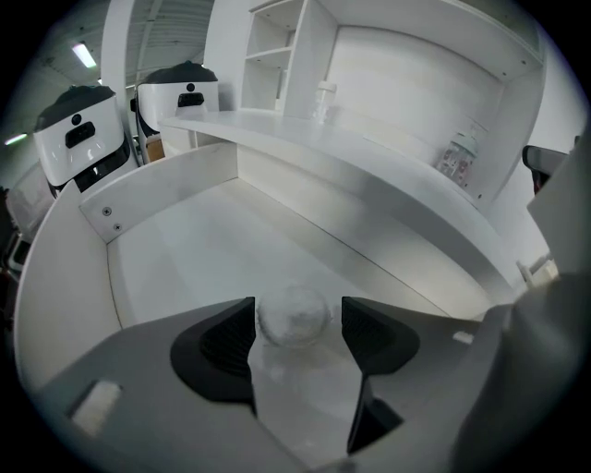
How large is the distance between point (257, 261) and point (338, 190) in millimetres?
135

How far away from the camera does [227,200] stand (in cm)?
22.2

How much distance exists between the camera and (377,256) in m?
0.181

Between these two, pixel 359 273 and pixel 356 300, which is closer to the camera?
pixel 356 300

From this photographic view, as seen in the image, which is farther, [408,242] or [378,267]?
[378,267]

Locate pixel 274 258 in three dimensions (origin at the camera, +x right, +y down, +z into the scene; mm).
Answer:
(-28, 30, 166)

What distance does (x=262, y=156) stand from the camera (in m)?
0.216

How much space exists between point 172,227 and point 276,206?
0.553 ft

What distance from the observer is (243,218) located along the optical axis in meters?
0.200

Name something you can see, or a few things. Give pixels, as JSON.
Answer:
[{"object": "small whitish ball", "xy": [294, 314]}]

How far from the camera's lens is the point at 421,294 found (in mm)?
157

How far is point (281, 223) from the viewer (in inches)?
8.22

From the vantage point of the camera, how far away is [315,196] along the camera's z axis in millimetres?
197

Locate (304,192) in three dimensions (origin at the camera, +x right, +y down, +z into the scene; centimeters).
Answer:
(1.0, -6.2, 20.5)

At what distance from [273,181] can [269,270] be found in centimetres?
15.3

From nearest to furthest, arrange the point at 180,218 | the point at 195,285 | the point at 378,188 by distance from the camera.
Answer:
the point at 378,188 < the point at 195,285 < the point at 180,218

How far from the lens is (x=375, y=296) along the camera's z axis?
0.152 m

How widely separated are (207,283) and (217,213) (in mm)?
112
